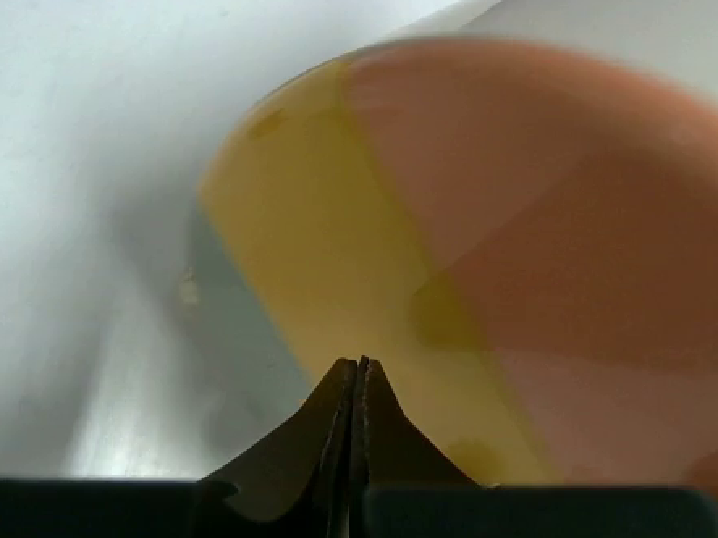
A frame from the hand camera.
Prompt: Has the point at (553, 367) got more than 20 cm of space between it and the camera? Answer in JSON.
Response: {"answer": false}

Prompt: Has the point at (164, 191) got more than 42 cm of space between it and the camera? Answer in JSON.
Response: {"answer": false}

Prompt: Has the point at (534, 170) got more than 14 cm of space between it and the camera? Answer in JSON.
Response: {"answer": false}

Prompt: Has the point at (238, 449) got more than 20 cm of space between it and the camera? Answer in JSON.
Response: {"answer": true}

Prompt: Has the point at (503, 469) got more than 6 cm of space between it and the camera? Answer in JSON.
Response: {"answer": true}

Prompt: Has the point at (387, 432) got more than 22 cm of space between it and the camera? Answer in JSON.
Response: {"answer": false}

